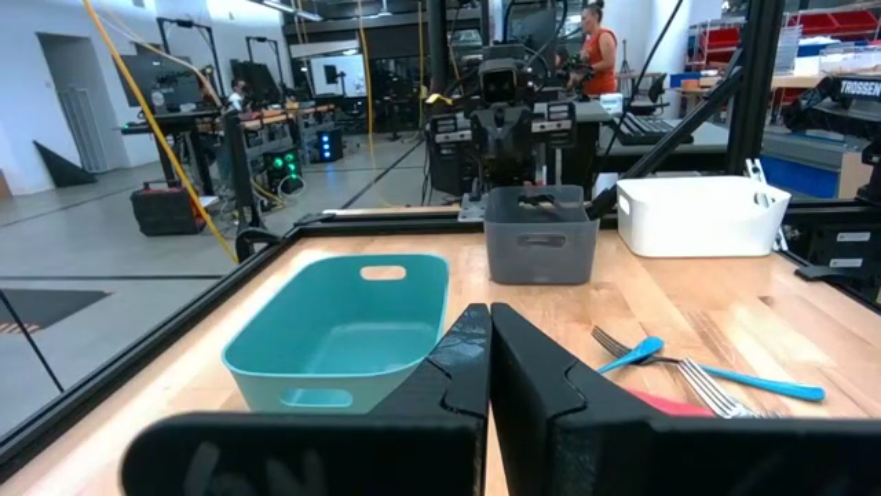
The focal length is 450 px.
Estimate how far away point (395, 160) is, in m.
5.127
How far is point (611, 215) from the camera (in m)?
0.740
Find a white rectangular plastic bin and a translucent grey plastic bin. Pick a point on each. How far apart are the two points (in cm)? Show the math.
White rectangular plastic bin: pixel (686, 215), depth ~ 58.1 cm
Translucent grey plastic bin: pixel (540, 228), depth ~ 52.6 cm
Gap in the image plane ~ 20.5 cm
Depth gap = 58.1 - 52.6 = 5.5 cm
Distance = sqrt(gap in the image plane**2 + depth gap**2) = sqrt(20.5**2 + 5.5**2) = 21.2 cm
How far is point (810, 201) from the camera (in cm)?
72.4
